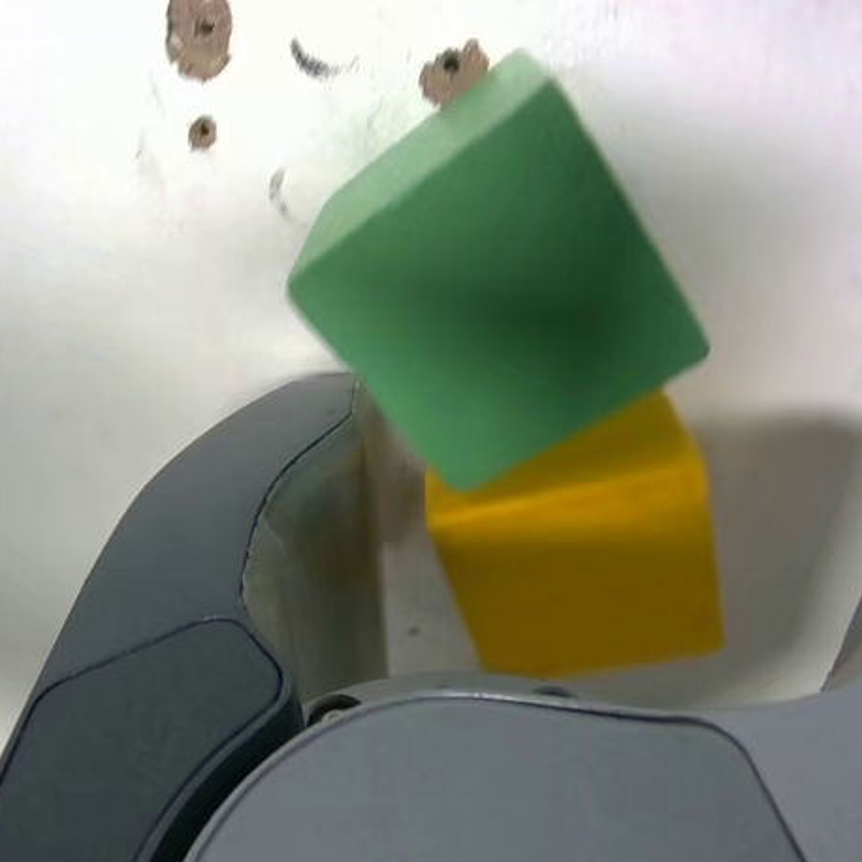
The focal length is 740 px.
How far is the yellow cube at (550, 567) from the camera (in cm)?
11.0
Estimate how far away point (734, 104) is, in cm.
11.2
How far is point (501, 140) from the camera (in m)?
0.080
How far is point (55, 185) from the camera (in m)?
0.127
